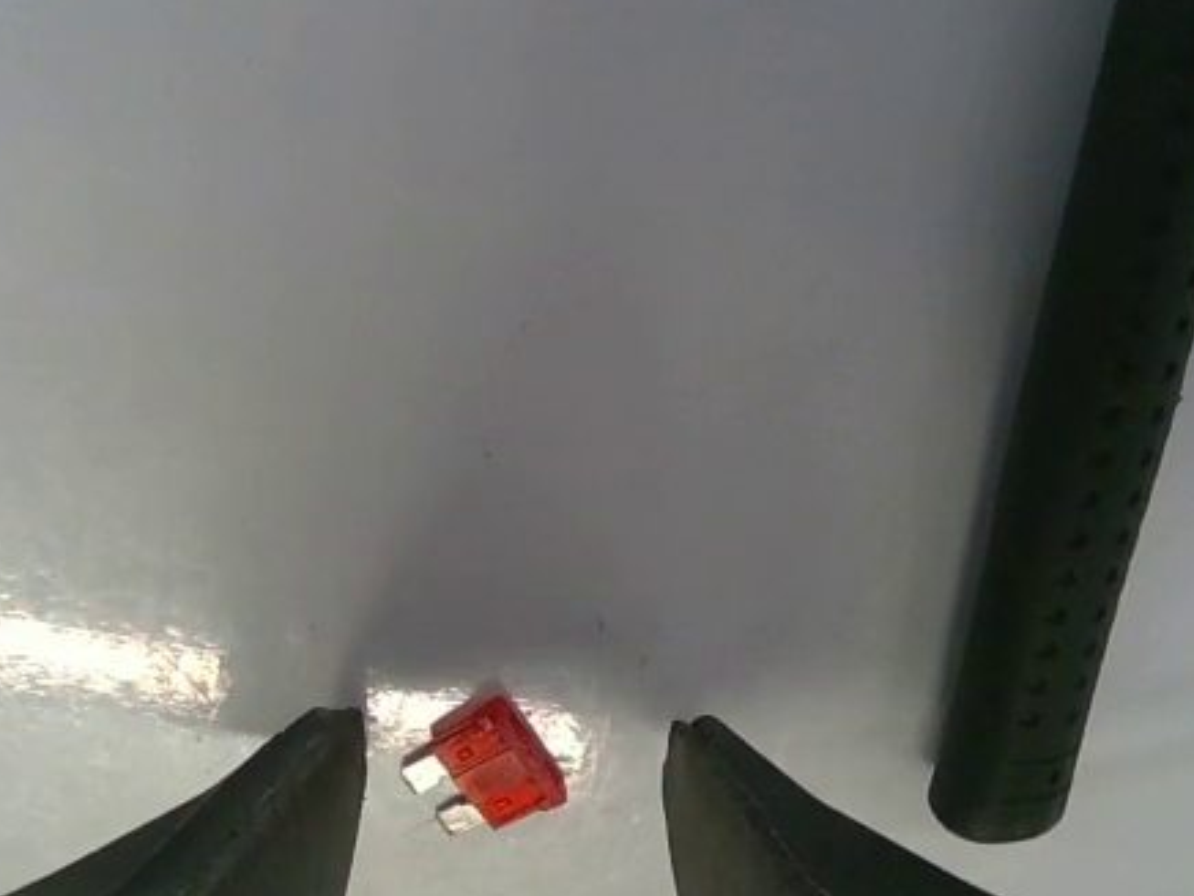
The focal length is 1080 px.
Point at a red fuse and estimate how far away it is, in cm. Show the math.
Location: (483, 760)
Edges: (442, 715), (516, 821)
Size in the image = √((516 − 442)² + (821 − 715)²) = 129 px
Actual size ≈ 2.0 cm
Distance = focal length × actual size ÷ size in the image = 1080 × 2.0 ÷ 129 = 16.7 cm
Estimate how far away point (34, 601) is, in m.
0.140
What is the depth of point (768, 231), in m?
0.129
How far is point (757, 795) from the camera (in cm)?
10.8
